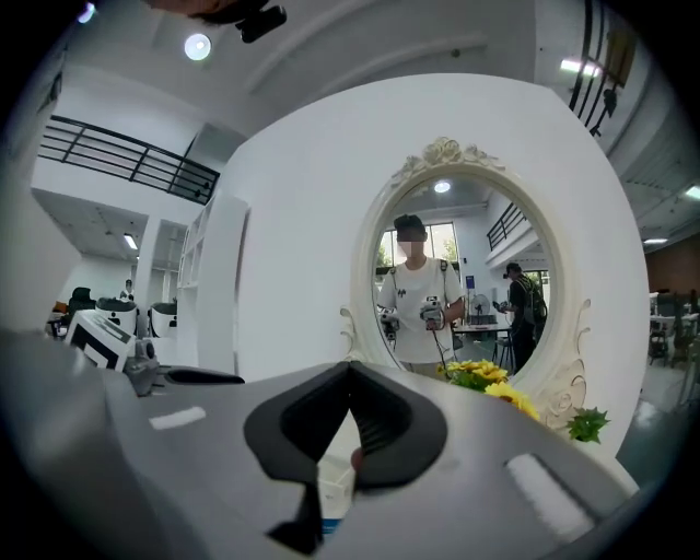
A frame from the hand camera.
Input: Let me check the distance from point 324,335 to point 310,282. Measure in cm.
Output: approx. 20.3 centimetres
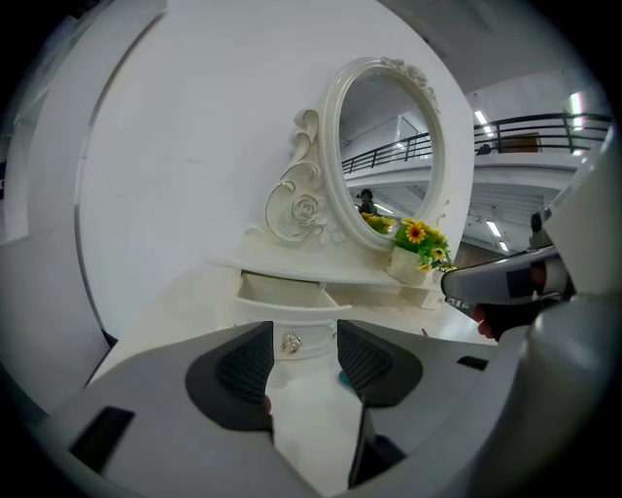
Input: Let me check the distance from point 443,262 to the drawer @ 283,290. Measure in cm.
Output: approx. 37.4 centimetres
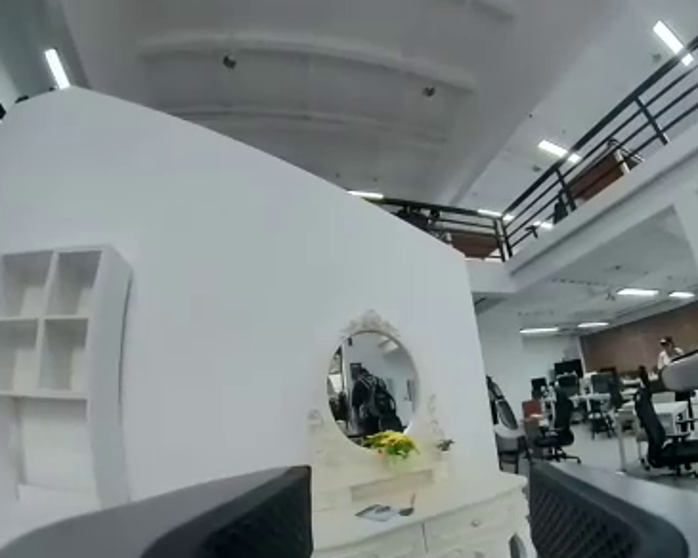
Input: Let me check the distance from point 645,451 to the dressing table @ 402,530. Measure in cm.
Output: approx. 423.2 centimetres
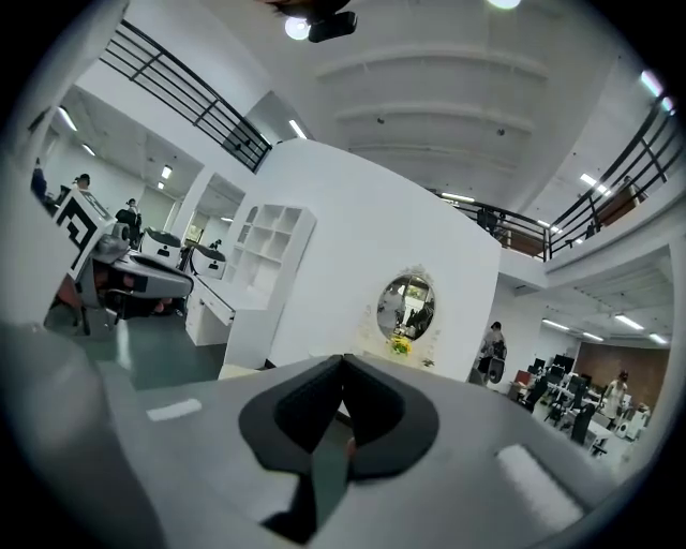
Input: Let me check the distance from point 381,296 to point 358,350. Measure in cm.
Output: approx. 47.7 centimetres
